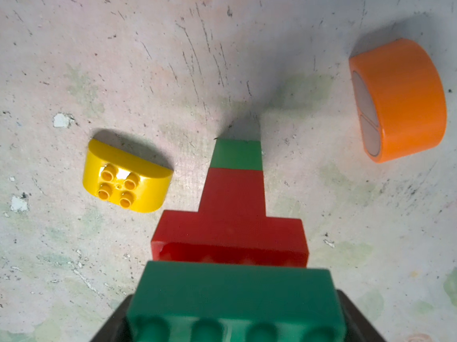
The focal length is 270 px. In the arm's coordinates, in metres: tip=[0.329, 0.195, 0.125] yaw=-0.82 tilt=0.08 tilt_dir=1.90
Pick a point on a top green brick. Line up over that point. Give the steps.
Top green brick: at (235, 296)
Where the gripper would land: (229, 303)
Error right in the picture ≈ 0.003 m
Error up in the picture ≈ 0.018 m
Picture right, in the arm's axes = (cos(yaw), sin(yaw)) = (cos(-0.82), sin(-0.82)) = (0.682, -0.731)
Picture up, in the arm's axes = (-sin(yaw), cos(yaw)) = (0.731, 0.682)
Move = error right · picture right + error up · picture up = 0.003 · (0.682, -0.731) + 0.018 · (0.731, 0.682) = (0.015, 0.010) m
New position = tip + move = (0.329, 0.195) + (0.015, 0.010) = (0.344, 0.205) m
Length of the move = √(0.015² + 0.010²) = 0.018 m
Lined up to begin with (within 0.02 m)? 0.018 < 0.02, so yes
